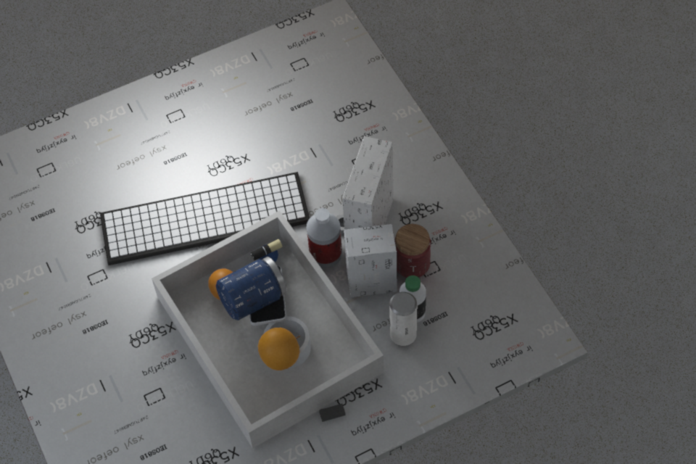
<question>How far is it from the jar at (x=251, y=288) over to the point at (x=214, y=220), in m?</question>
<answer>About 0.28 meters</answer>
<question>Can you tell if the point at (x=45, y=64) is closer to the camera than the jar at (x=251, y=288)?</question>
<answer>No</answer>
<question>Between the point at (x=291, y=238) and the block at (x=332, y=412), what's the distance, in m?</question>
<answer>About 0.38 meters</answer>
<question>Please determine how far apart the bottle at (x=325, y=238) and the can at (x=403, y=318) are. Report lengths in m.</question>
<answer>About 0.25 meters</answer>
